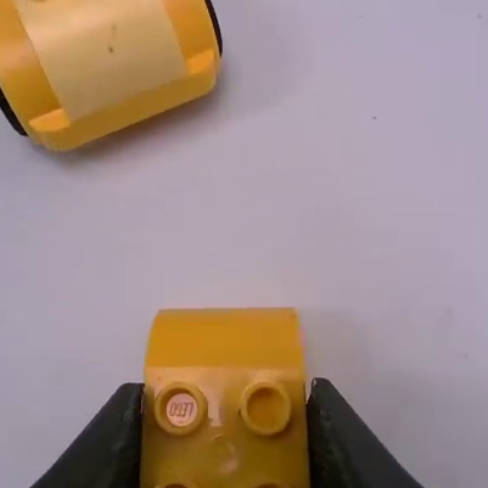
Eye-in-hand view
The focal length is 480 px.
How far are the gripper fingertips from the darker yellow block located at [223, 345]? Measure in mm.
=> roughly 16mm
